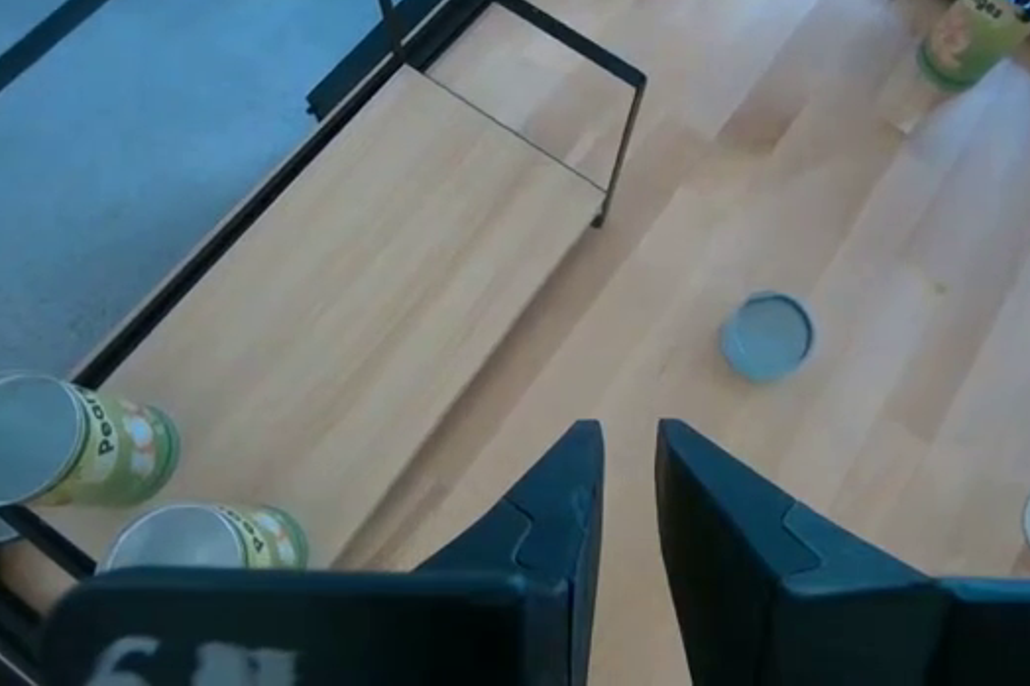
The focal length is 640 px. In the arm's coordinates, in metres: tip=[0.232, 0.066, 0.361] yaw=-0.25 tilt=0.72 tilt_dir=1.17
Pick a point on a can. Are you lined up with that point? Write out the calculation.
Can: at (46, 443)
Going straight down, the gripper lands at: (516, 550)
Error right in the image ≈ -0.247 m
Error up in the image ≈ 0.044 m
Image right, in the arm's axes = (cos(yaw), sin(yaw)) = (cos(-0.25), sin(-0.25)) = (0.969, -0.247)
Image up, in the arm's axes = (-sin(yaw), cos(yaw)) = (0.247, 0.969)
Move = error right · image right + error up · image up = -0.247 · (0.969, -0.247) + 0.044 · (0.247, 0.969) = (-0.228, 0.104) m
New position = tip + move = (0.232, 0.066) + (-0.228, 0.104) = (0.004, 0.170) m
Length of the move = √((-0.228)² + 0.104²) = 0.251 m
Lined up (within 0.02 m)? 0.251 ≥ 0.02, so no
